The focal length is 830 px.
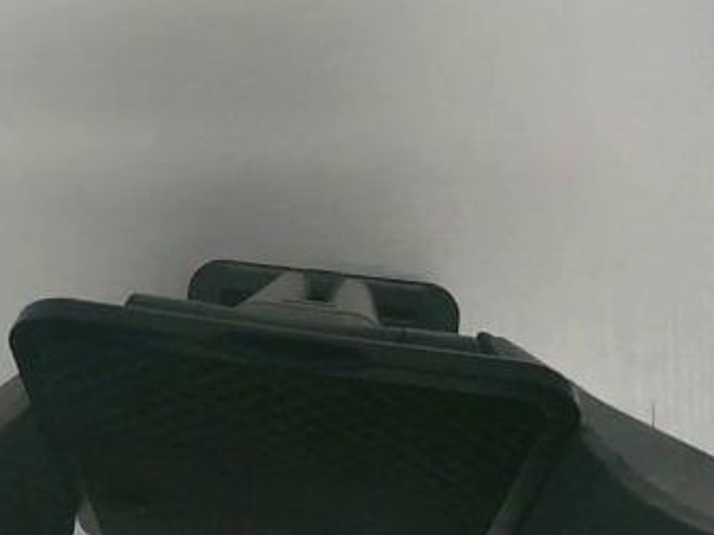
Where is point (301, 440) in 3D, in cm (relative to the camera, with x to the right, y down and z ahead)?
(-0.7, 2.2, 10.5)

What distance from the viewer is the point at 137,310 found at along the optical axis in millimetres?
97

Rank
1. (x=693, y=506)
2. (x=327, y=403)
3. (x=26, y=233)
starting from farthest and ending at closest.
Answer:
1. (x=26, y=233)
2. (x=327, y=403)
3. (x=693, y=506)

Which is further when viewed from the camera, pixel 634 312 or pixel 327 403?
pixel 634 312

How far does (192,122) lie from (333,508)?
0.453 feet

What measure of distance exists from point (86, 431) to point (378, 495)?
1.56 inches

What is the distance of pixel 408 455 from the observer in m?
0.105

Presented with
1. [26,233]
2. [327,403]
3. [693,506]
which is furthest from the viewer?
[26,233]

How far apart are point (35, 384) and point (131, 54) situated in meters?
0.144

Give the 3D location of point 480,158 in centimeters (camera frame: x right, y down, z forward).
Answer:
(3.3, -3.0, 23.1)

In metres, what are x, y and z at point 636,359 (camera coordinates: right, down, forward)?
(0.076, 0.025, 0.234)

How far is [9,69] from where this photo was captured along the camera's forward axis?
22.0 centimetres

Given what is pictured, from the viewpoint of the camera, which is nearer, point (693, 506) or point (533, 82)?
point (693, 506)

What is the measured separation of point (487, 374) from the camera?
0.317 feet

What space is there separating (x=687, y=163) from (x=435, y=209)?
0.071 meters

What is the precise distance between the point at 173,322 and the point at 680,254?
17.8 centimetres

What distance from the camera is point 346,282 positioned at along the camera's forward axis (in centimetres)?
19.6

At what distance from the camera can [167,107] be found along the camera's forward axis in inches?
8.81

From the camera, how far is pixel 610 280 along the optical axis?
0.234m

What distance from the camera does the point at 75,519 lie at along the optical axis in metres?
0.133

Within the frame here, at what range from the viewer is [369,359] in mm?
96

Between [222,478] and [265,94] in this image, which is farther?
[265,94]

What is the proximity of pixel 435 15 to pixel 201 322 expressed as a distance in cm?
16.0
